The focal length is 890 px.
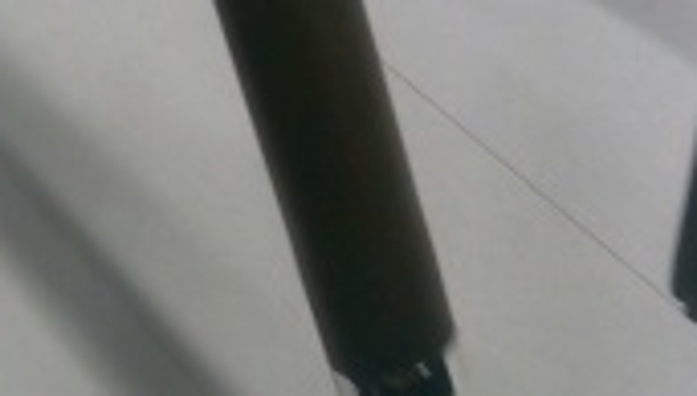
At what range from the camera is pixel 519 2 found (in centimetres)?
25.0

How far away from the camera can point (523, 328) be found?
8.29 inches

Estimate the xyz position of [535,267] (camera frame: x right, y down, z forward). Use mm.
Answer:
(42, 15, 217)

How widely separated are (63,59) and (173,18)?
0.104 feet

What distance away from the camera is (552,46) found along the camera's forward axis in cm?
24.5

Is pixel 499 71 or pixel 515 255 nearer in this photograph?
pixel 515 255

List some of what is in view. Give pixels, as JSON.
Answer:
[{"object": "handle", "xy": [295, 18]}]

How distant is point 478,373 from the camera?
0.672ft

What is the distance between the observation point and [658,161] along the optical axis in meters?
0.233

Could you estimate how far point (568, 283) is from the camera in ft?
0.710

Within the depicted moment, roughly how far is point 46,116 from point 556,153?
12.8 centimetres

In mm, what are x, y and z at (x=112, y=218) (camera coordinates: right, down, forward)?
(-57, 5, 208)

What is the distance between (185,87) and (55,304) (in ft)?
0.211

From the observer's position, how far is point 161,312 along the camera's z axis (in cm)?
20.0

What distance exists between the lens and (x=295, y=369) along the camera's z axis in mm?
200

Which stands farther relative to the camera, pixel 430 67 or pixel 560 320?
pixel 430 67

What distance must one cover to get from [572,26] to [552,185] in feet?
0.163
